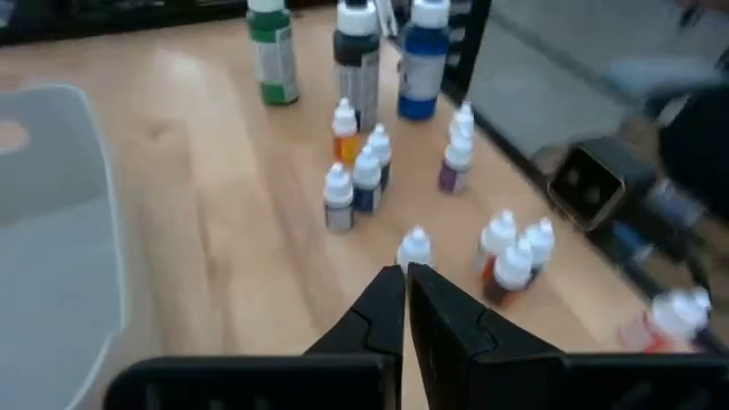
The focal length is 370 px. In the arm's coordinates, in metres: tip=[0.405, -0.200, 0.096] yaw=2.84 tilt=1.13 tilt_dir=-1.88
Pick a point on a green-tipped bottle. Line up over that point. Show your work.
Green-tipped bottle: pixel (269, 17)
Where the gripper would land: (383, 391)
Error right in the image ~ -0.085 m
Error up in the image ~ 0.232 m
Image right, in the arm's axes = (cos(yaw), sin(yaw)) = (cos(2.84), sin(2.84)) = (-0.955, 0.297)
Image up, in the arm's axes = (-sin(yaw), cos(yaw)) = (-0.297, -0.955)
Move = error right * image right + error up * image up = -0.085 * (-0.955, 0.297) + 0.232 * (-0.297, -0.955) = (0.012, -0.247) m
New position = tip + move = (0.405, -0.200) + (0.012, -0.247) = (0.417, -0.447) m
Length of the move = sqrt(0.012**2 + (-0.247)**2) = 0.247 m
Lined up before moving (within 0.02 m)? 0.247 >= 0.02, so no
